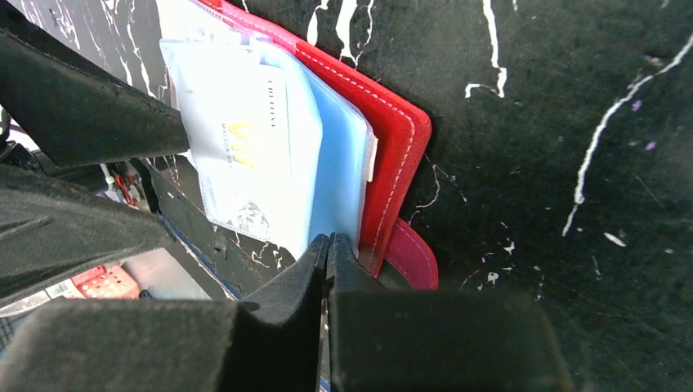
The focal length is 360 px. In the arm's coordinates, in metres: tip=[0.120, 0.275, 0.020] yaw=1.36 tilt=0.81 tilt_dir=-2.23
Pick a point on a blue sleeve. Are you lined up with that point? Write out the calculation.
Blue sleeve: pixel (339, 175)
Going straight down, the gripper lands at: (343, 231)
Offset right in the picture ~ 0.008 m
Offset up in the picture ~ 0.034 m
Picture right, in the arm's axes = (cos(yaw), sin(yaw)) = (cos(1.36), sin(1.36)) = (0.209, 0.978)
Picture up, in the arm's axes = (-sin(yaw), cos(yaw)) = (-0.978, 0.209)
Move = offset right * picture right + offset up * picture up = 0.008 * (0.209, 0.978) + 0.034 * (-0.978, 0.209) = (-0.032, 0.015) m
New position = tip + move = (0.120, 0.275) + (-0.032, 0.015) = (0.088, 0.290) m
Distance to move = sqrt((-0.032)**2 + 0.015**2) = 0.035 m
Lined up (within 0.02 m)? 0.035 >= 0.02, so no
